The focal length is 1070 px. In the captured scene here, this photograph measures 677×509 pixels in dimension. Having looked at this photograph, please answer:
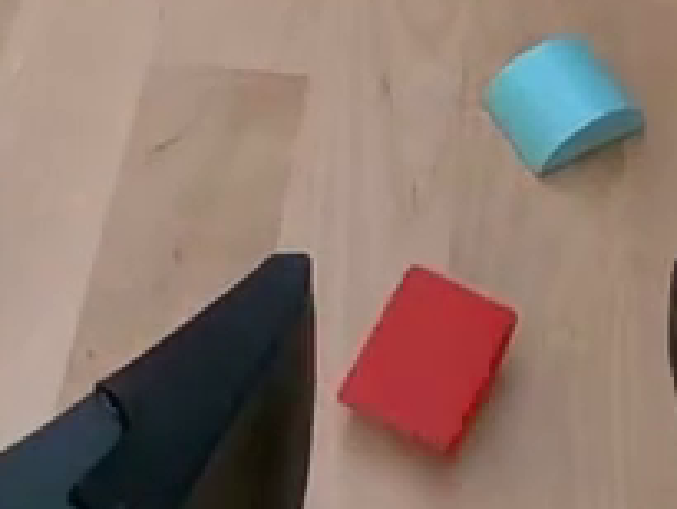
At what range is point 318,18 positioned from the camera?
1.071ft

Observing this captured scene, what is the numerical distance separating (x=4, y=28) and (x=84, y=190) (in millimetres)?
66

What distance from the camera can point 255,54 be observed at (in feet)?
1.052

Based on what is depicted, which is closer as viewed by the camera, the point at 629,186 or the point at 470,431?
the point at 470,431

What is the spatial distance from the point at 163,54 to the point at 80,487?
271 mm

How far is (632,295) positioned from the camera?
28.1 cm

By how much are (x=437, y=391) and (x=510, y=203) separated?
6.8 centimetres

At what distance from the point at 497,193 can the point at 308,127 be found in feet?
0.189

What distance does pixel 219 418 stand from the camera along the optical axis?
7.2 cm

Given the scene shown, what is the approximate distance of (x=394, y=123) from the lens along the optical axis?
308mm

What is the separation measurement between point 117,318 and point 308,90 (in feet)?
0.283

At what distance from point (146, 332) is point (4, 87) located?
0.093m

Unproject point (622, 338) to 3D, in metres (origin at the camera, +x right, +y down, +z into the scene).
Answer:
(0.073, 0.021, 0.276)

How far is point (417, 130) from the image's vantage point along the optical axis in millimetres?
307

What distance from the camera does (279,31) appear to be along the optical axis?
324mm

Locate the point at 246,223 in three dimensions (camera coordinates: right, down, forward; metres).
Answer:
(-0.025, -0.009, 0.295)

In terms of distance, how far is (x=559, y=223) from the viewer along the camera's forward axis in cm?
29.2

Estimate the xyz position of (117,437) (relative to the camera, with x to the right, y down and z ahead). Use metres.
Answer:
(-0.014, 0.011, 0.070)

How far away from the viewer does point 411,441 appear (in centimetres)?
25.3
